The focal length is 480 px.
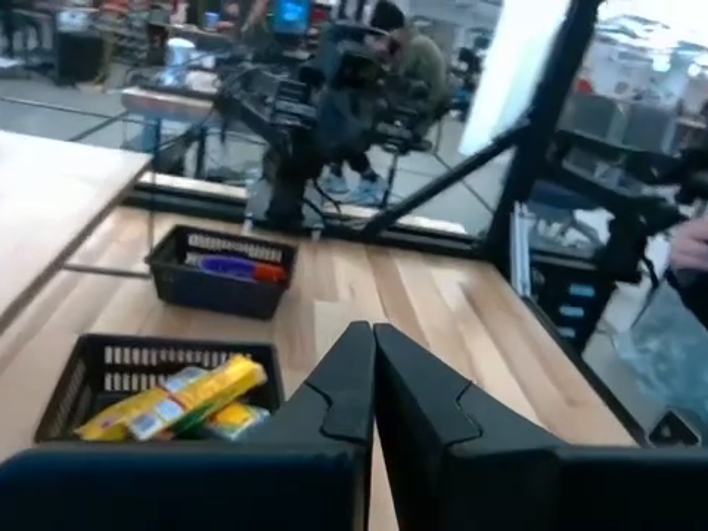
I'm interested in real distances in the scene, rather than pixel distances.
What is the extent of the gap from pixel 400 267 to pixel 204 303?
32.0 cm

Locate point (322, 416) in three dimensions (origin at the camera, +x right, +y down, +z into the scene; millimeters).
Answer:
(-4, 21, 65)

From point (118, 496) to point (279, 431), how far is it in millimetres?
27

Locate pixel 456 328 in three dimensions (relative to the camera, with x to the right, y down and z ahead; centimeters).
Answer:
(12.9, 8.0, 61.4)

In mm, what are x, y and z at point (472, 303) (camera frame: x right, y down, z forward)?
(166, 53, 685)

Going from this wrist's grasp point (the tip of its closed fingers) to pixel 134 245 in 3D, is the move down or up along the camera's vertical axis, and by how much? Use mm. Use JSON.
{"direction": "up", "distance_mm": 47}

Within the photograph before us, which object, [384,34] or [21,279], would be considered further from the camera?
[384,34]

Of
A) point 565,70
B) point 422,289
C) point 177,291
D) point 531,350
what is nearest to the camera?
point 177,291

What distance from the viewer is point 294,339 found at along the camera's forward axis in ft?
1.693

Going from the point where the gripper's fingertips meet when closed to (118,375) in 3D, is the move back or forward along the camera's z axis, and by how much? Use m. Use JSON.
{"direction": "forward", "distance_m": 0.280}

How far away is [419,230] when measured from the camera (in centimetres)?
85.7

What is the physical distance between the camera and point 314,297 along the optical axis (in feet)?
1.985

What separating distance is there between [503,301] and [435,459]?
0.679 meters

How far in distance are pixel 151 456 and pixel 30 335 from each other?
50.5 cm

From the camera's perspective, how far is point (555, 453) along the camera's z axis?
0.125 feet

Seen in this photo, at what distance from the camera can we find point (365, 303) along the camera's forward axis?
0.620 m

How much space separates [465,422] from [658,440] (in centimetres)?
52.2

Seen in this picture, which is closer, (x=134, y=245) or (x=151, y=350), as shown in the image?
(x=151, y=350)

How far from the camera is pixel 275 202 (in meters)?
0.750

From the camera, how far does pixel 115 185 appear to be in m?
0.685

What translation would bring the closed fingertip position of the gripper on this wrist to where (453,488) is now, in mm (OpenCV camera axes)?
(9, 7, -51)

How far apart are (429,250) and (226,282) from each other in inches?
15.95

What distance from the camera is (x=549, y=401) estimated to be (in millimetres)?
519

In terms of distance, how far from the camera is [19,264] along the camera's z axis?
0.465 meters

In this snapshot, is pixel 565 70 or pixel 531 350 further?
pixel 565 70

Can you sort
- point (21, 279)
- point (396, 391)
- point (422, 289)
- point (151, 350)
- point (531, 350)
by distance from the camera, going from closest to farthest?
point (396, 391)
point (151, 350)
point (21, 279)
point (531, 350)
point (422, 289)

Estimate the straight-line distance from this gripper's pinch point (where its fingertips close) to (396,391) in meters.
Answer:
0.027
